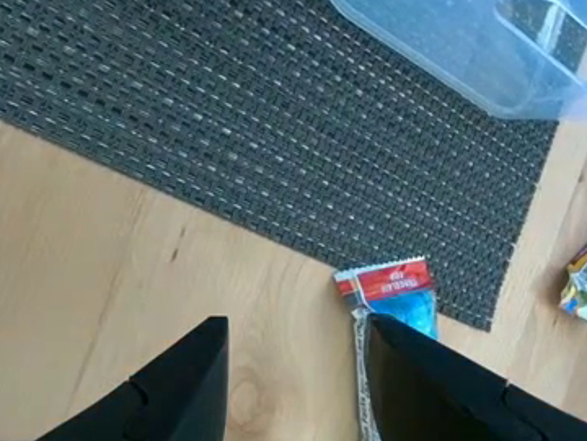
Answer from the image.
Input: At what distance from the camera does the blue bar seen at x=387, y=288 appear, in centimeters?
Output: 21.5 centimeters
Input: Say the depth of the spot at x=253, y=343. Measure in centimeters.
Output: 18.8 centimeters
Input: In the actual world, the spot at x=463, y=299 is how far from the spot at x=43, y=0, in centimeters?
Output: 20.5 centimeters
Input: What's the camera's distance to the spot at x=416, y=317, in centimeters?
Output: 21.2 centimeters
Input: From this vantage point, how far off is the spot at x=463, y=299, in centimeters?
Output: 24.8 centimeters
